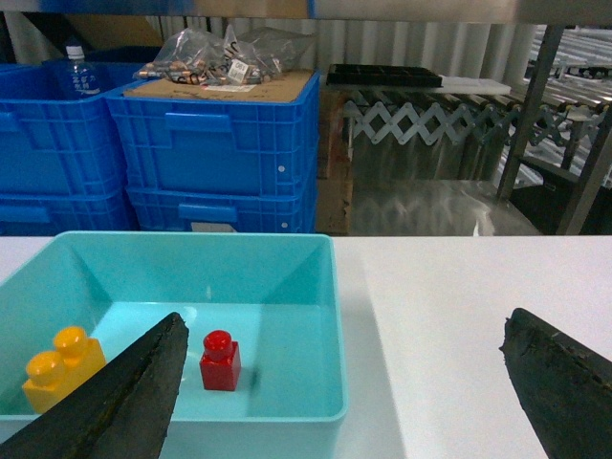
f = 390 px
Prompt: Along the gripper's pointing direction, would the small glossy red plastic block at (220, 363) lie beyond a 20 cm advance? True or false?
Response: False

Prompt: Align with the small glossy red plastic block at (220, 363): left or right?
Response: Left

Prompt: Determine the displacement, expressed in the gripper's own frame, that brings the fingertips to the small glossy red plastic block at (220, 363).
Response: Left 9.4 cm; down 20.5 cm; forward 17.0 cm

